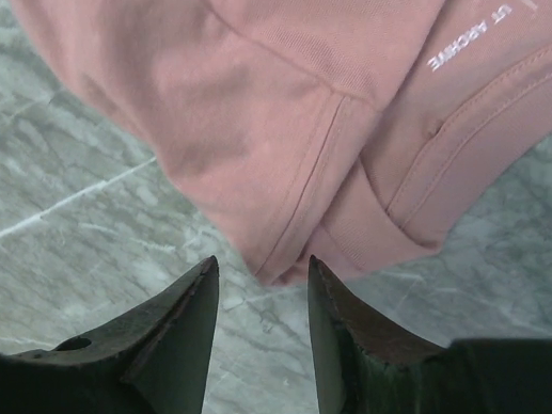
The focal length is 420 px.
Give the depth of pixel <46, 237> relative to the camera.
about 199 millimeters

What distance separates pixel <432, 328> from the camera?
about 177 millimeters

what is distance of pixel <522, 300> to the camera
about 164 millimeters

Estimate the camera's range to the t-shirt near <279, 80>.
about 138 millimeters

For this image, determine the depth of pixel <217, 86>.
about 139 millimeters

